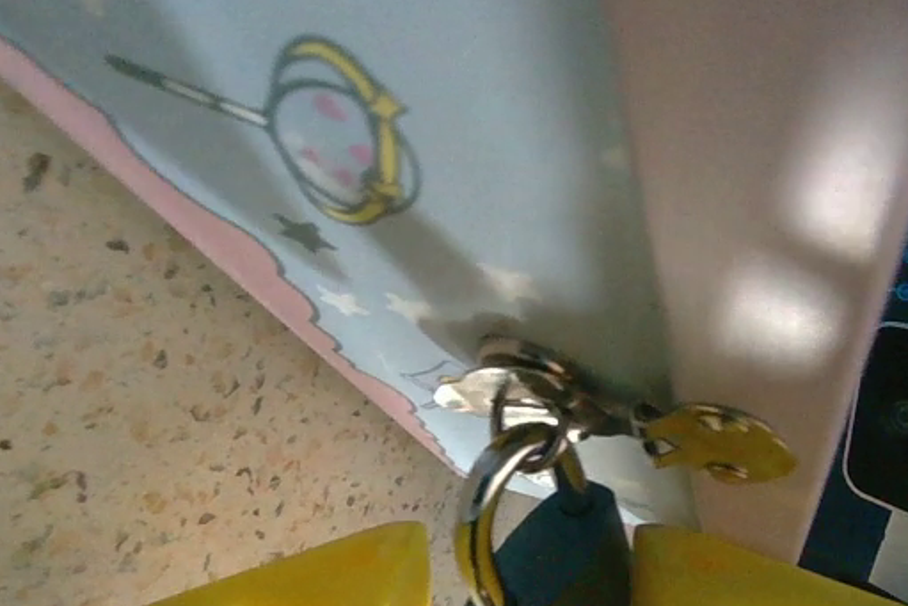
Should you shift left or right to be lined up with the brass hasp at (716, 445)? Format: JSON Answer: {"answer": "right"}
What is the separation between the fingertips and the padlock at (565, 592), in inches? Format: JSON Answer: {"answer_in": 0.5}
